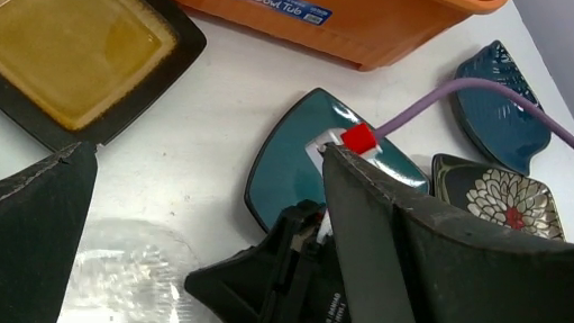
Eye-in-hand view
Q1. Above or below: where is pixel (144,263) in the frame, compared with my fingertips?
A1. below

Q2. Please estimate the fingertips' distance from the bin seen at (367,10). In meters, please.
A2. 0.342 meters

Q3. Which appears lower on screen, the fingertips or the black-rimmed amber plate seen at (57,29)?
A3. the fingertips

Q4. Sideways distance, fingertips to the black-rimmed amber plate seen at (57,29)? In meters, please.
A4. 0.153 meters left

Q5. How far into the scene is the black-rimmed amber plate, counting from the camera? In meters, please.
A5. 0.417 meters

